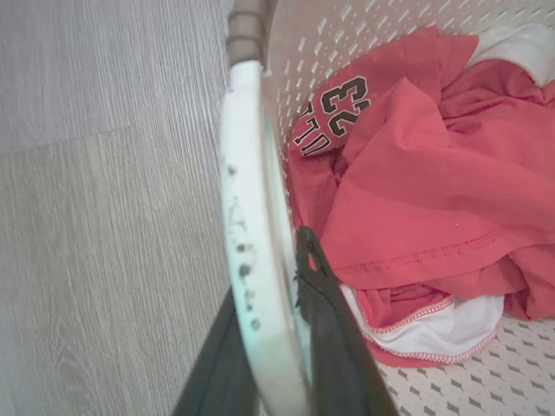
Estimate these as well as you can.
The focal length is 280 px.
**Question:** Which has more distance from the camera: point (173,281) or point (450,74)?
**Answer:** point (173,281)

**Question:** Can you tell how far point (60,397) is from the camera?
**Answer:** 30 cm

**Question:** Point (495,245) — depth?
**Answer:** 15 cm

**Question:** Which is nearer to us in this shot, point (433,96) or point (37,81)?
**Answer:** point (433,96)

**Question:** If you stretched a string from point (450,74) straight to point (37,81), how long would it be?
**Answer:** 41 cm

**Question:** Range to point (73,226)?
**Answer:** 31 cm

